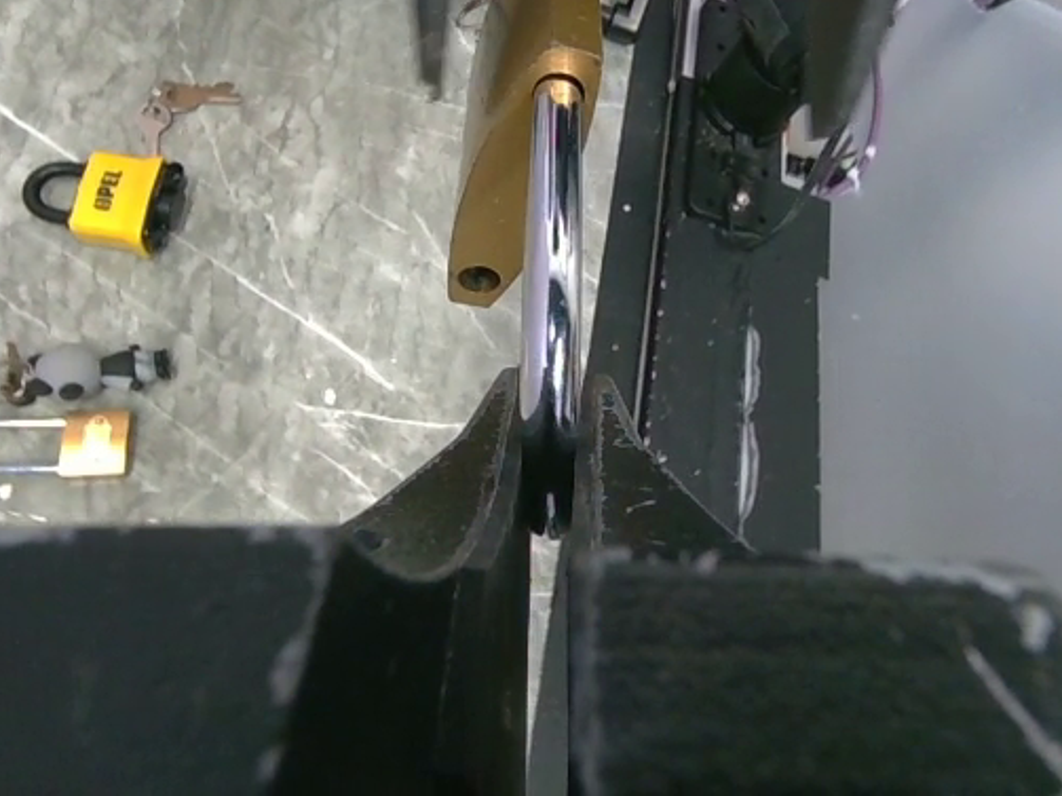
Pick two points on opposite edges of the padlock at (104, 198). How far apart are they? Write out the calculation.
Actual size ≈ 4.5 cm
Edge pixels: (93, 243), (115, 155)
Size in pixels = √((115 - 93)² + (243 - 155)²) = 91 px
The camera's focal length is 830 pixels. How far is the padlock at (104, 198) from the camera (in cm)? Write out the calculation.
Depth = focal length × actual size / size in pixels = 830 × 4.5 / 91 = 41.0 cm
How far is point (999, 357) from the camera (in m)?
0.60
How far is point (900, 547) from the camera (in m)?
0.50
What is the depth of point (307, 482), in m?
0.40
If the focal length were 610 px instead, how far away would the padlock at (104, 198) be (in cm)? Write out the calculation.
Depth = focal length × actual size / size in pixels = 610 × 4.5 / 91 = 30.2 cm
